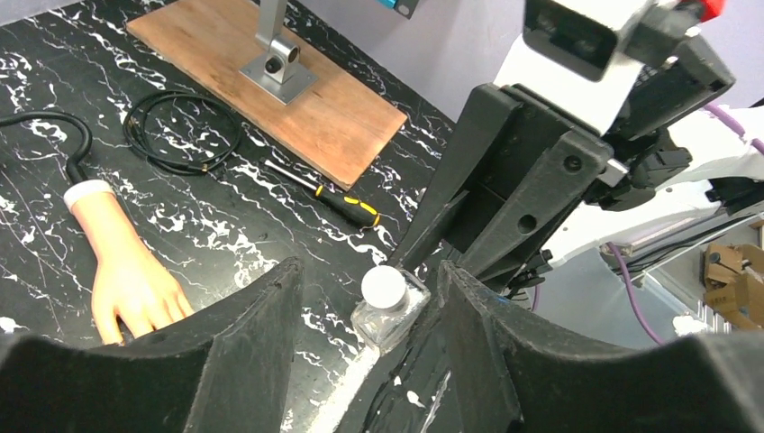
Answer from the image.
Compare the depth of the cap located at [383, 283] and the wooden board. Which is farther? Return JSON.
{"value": "wooden board"}

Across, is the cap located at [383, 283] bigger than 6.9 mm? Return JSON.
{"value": true}

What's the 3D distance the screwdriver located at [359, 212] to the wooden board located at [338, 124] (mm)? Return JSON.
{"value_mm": 182}

